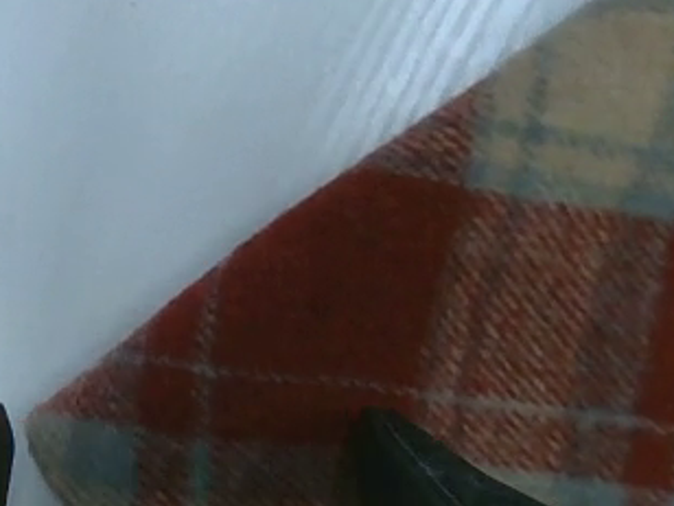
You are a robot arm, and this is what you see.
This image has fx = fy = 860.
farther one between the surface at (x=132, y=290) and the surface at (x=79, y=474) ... The surface at (x=132, y=290).
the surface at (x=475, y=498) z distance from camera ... 0.10 meters.
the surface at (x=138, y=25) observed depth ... 0.16 meters.
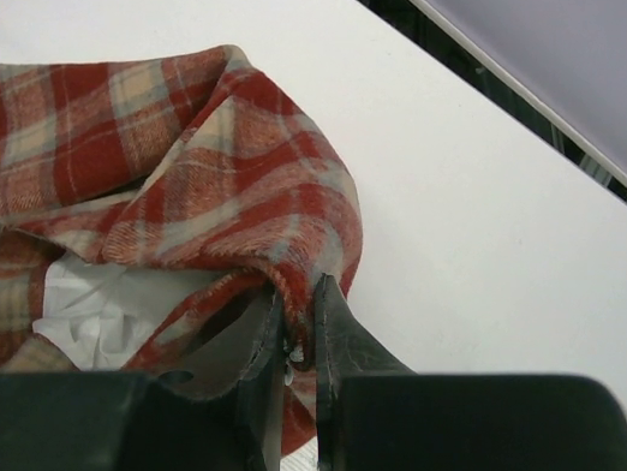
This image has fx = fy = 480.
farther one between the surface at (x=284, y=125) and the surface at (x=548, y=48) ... The surface at (x=548, y=48).
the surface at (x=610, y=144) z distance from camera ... 0.54 meters.
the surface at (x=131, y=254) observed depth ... 0.26 meters.
